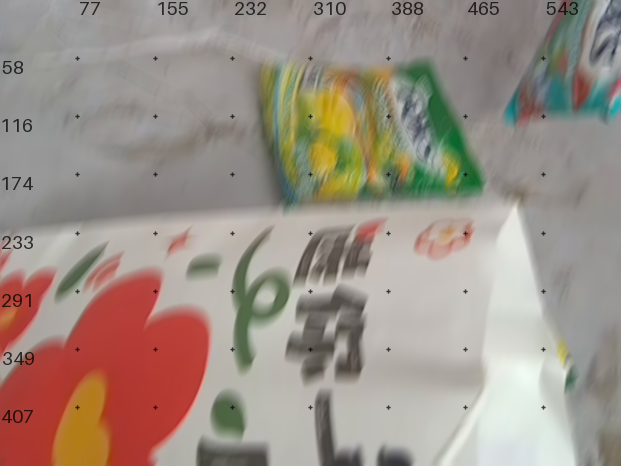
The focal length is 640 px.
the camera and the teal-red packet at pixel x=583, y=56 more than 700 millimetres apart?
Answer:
No.
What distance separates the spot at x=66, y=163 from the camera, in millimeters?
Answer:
483 millimetres.
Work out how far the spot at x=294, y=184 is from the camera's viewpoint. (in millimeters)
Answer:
465 millimetres.
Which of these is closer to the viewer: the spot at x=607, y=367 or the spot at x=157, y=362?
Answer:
The spot at x=157, y=362.
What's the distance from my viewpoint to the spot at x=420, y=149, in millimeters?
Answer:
506 millimetres.
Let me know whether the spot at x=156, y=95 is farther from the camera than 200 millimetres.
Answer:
Yes.
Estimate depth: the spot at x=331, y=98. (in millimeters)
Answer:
500 millimetres.
